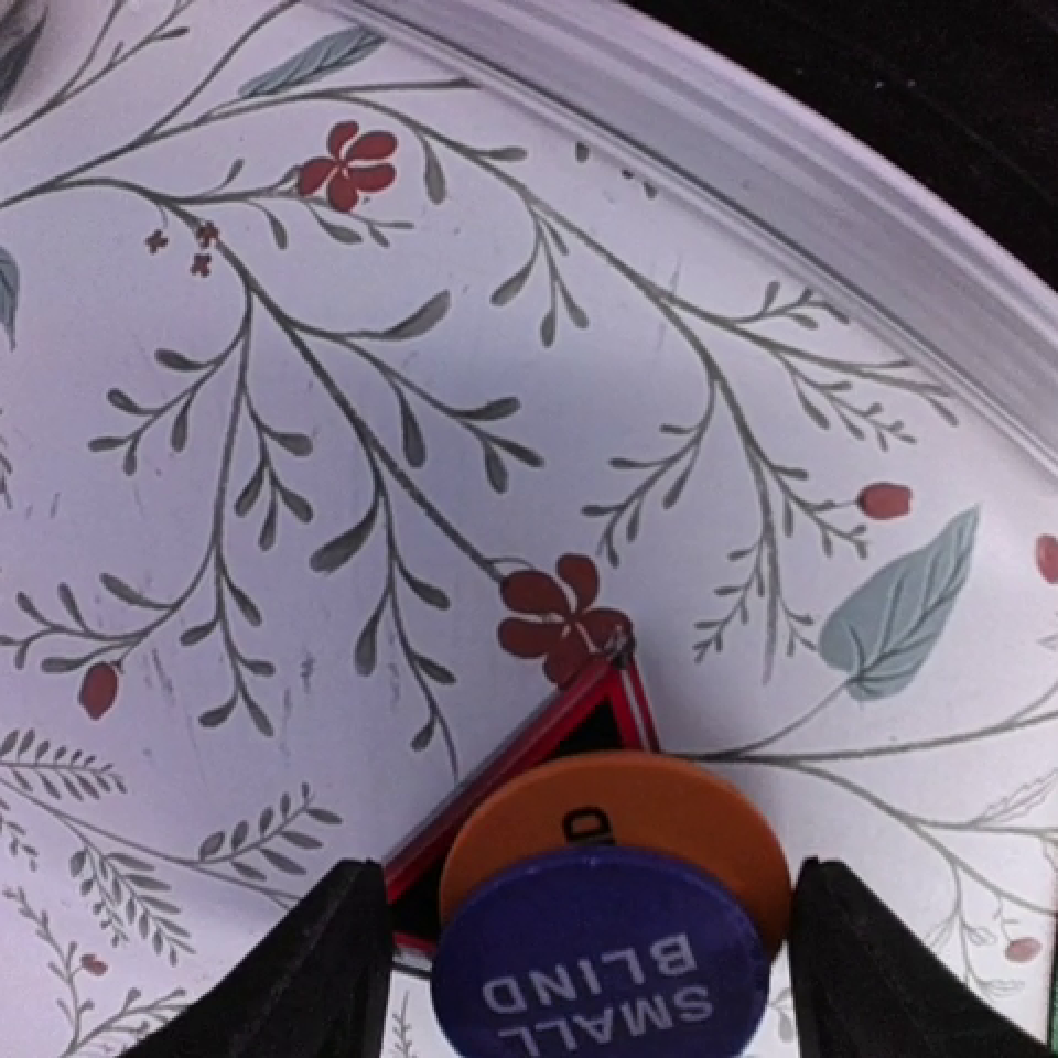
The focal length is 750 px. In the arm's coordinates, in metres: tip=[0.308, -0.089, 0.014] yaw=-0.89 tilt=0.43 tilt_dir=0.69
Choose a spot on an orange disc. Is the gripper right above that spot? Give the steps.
Orange disc: at (631, 799)
Where the gripper would land: (592, 899)
Offset right in the picture: about 0.005 m
Offset up in the picture: about 0.017 m
Picture right, in the arm's axes = (cos(yaw), sin(yaw)) = (cos(-0.89), sin(-0.89)) = (0.629, -0.777)
Picture up, in the arm's axes = (-sin(yaw), cos(yaw)) = (0.777, 0.629)
Move = offset right * picture right + offset up * picture up = 0.005 * (0.629, -0.777) + 0.017 * (0.777, 0.629) = (0.016, 0.007) m
Goal = tip + move = (0.308, -0.089) + (0.016, 0.007) = (0.324, -0.082) m
Distance to move = sqrt(0.016^2 + 0.007^2) = 0.017 m
Lined up (within 0.02 m)? 0.017 < 0.02, so yes
